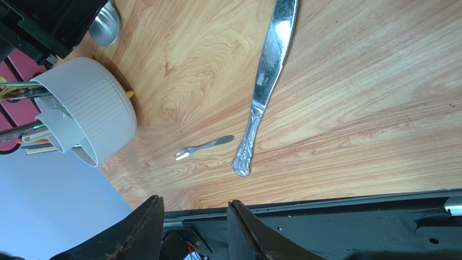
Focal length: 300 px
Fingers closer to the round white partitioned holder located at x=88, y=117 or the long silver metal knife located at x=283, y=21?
The long silver metal knife.
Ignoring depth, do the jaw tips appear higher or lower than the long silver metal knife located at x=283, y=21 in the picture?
Lower.
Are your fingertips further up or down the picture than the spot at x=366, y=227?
Up.
